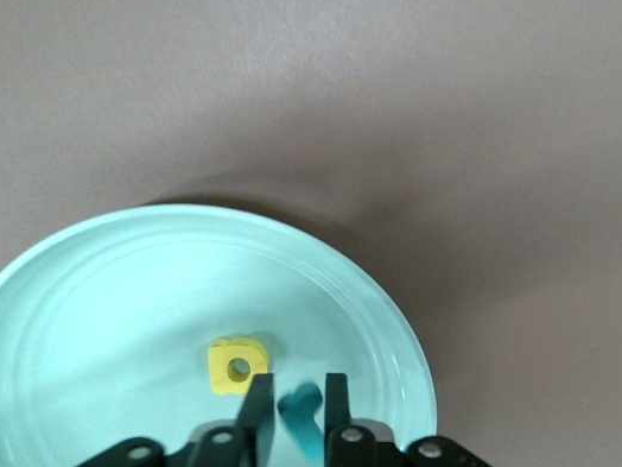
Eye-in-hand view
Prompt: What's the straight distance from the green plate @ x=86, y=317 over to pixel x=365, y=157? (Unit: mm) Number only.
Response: 135

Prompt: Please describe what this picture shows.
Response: The picture shows a black two-fingered gripper above a pale turquoise plate that holds a small yellow piece with a hole in it and a small teal piece, on a plain greyish-brown surface.

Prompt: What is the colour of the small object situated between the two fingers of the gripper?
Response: Teal

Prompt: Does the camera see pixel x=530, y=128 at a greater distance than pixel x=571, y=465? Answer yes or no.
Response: No

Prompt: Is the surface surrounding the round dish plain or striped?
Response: Plain

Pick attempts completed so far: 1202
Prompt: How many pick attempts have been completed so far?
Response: A total of 1202 pick attempts have been completed so far.

